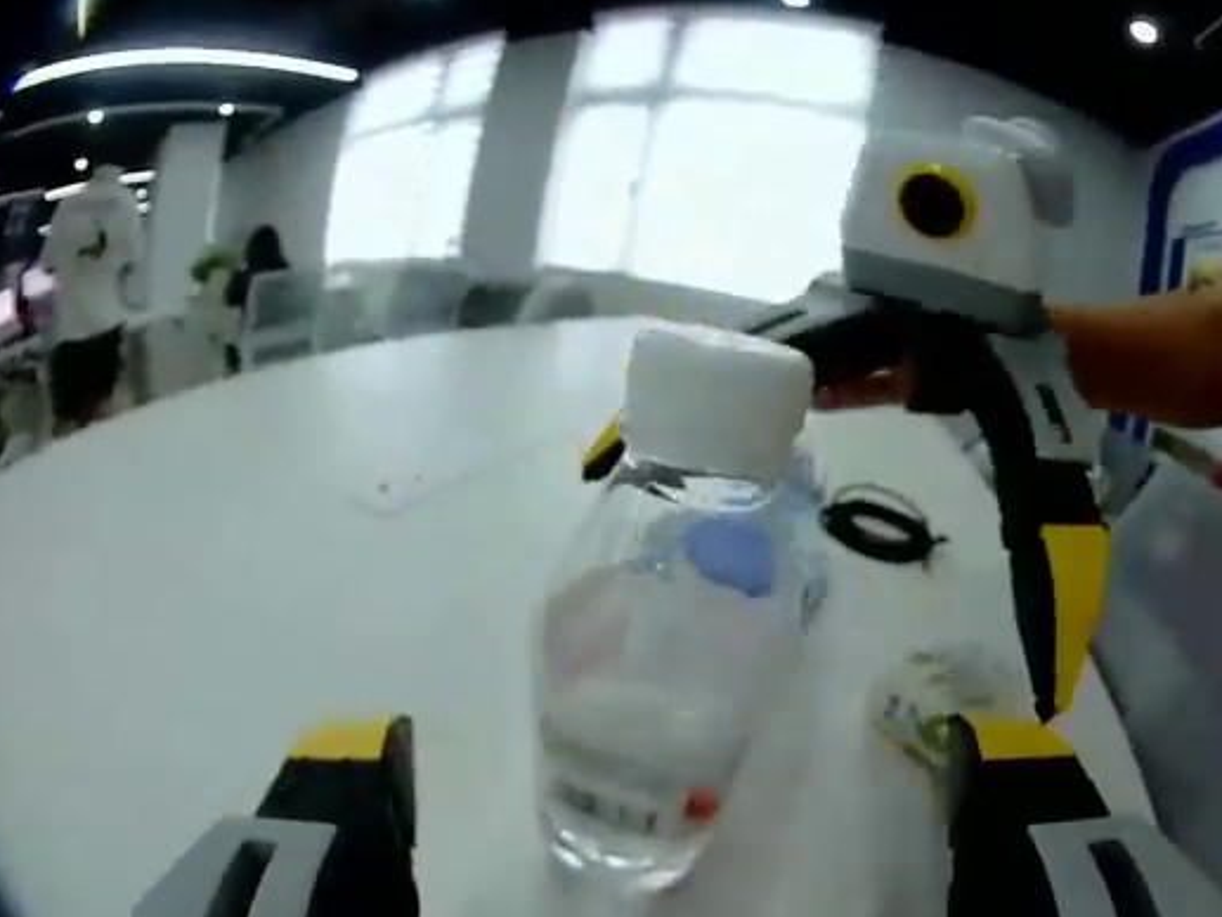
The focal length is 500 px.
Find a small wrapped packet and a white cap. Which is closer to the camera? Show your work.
Small wrapped packet: pixel (930, 712), depth ≈ 18.9 cm
White cap: pixel (717, 386), depth ≈ 6.9 cm
Compare the depths: 6.9 < 18.9
Closer: white cap
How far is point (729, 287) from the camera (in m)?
2.47
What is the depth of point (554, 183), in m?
2.48
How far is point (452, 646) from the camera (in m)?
0.23
